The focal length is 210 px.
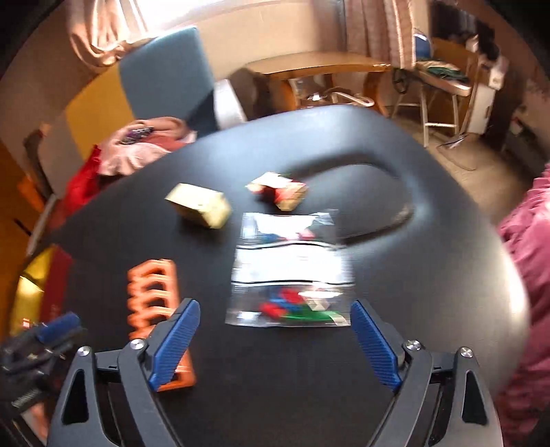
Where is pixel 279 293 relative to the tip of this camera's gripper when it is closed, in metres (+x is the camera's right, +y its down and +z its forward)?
(0.004, 0.010, 0.054)

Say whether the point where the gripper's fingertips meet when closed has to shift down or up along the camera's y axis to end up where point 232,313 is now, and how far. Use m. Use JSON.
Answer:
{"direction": "down", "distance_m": 0.029}

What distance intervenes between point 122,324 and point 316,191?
286 mm

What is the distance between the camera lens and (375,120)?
32.1 cm

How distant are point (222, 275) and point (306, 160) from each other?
191 millimetres

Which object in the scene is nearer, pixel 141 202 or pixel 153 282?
pixel 153 282

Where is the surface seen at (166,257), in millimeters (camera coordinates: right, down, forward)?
(-130, 19, 232)

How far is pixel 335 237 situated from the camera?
20.4cm

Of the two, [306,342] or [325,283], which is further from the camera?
[325,283]

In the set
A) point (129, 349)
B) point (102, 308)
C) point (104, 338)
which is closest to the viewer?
point (129, 349)

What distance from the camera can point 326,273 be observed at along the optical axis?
0.610ft

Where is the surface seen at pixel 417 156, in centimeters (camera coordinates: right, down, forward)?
(22.0, -13.0, 25.1)

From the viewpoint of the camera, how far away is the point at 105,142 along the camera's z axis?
2.191 feet

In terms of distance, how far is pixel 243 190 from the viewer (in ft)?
0.878

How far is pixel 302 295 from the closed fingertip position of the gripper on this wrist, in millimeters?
56

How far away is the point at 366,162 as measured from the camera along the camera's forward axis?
0.259 m

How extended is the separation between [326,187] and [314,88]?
1184 mm

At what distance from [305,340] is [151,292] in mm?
164

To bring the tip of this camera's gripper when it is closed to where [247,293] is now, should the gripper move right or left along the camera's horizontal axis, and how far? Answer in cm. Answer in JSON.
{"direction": "left", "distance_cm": 2.5}

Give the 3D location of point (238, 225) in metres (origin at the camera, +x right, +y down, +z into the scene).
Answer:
(-0.040, -0.018, 0.237)

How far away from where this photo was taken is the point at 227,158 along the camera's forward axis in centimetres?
31.9

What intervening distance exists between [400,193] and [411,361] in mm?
218

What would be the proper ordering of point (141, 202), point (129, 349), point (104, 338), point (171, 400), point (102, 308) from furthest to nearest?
point (141, 202) → point (102, 308) → point (104, 338) → point (171, 400) → point (129, 349)

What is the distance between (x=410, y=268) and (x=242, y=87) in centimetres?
125.5

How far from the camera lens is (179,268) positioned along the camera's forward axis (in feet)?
0.720

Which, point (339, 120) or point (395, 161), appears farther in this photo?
point (339, 120)

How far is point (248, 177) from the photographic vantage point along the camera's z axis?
28.0 cm
